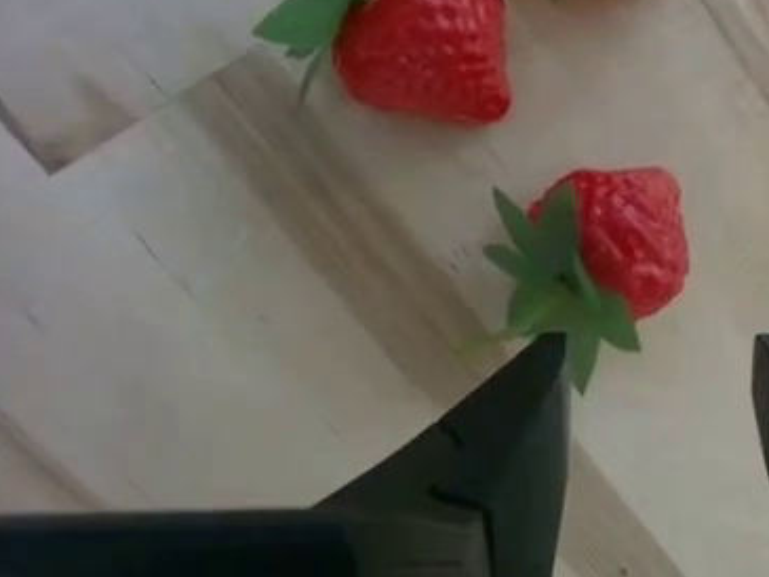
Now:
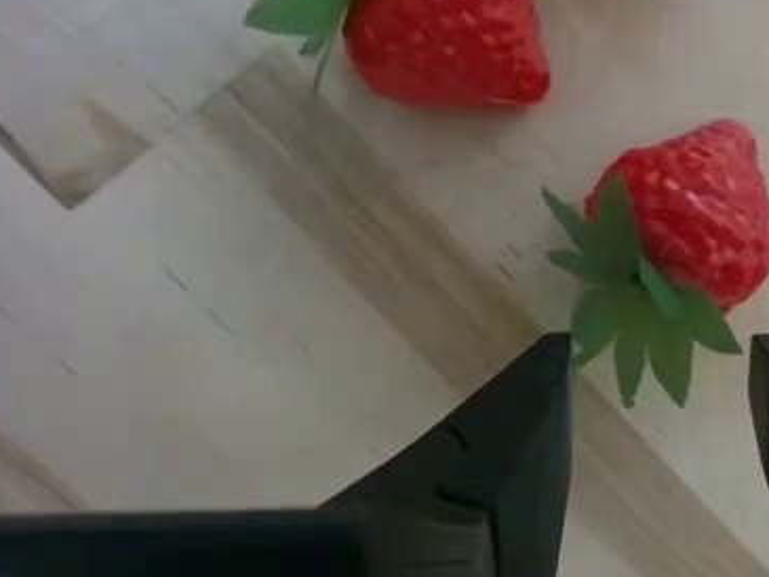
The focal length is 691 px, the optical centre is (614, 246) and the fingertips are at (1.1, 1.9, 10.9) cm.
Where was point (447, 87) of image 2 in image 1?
[421, 103]
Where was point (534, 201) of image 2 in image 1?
[485, 204]
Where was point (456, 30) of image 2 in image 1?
[436, 57]
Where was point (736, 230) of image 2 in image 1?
[659, 249]
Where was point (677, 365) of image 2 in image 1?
[587, 360]
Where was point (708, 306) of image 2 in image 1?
[623, 311]
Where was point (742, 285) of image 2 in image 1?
[656, 298]
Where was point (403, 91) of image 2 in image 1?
[381, 102]
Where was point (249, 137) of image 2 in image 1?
[229, 123]
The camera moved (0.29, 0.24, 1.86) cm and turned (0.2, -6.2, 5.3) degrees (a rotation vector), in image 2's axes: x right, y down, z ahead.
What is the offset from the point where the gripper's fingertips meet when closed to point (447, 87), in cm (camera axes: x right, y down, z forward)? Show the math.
In image 1: (421, 103)
Lens distortion: small
Corrected for the turn = (421, 103) rotated by (-0.2, 6.2, -5.3) degrees = (488, 124)
Parallax in x = 488 − 447 = 41 px
Pixels from centre = 488 − 614 = -126 px
Depth = (focal length × move right − pixels from centre × move ahead) / parallax = (691 × 0.29 − (-126) × 1.86) / 41 = (200.39 − (-234.36)) / 41 = 434.75 / 41 = 10.6 cm
Right of the camera = (x − centre x) × depth / focal length = (447 − 614) × 10.6 / 691 = -2.6 cm
Down from the camera = (y − centre y) × depth / focal length = (87 − 246) × 10.6 / 691 = -2.4 cm
Offset = (right, down, depth) − fingertips = (-2.6, -2.4, 10.6) − (1.1, 1.9, 10.9) = (-3.7, -4.3, -0.3) cm
Would the fingertips close on that exact spot? no
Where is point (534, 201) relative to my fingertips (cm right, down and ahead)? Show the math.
In image 1: (485, 204)
Lens distortion: small
Corrected for the turn = (485, 204) rotated by (-0.2, 6.2, -5.3) degrees = (558, 215)
Parallax in x = 558 − 534 = 24 px
Pixels from centre = 558 − 614 = -56 px
Depth = (focal length × move right − pixels from centre × move ahead) / parallax = (691 × 0.29 − (-56) × 1.86) / 24 = (200.39 − (-104.16)) / 24 = 304.55 / 24 = 12.7 cm
Right of the camera = (x − centre x) × depth / focal length = (534 − 614) × 12.7 / 691 = -1.5 cm
Down from the camera = (y − centre y) × depth / focal length = (201 − 246) × 12.7 / 691 = -0.8 cm
Offset = (right, down, depth) − fingertips = (-1.5, -0.8, 12.7) − (1.1, 1.9, 10.9) = (-2.6, -2.7, 1.8) cm
Would the fingertips close on that exact spot? no
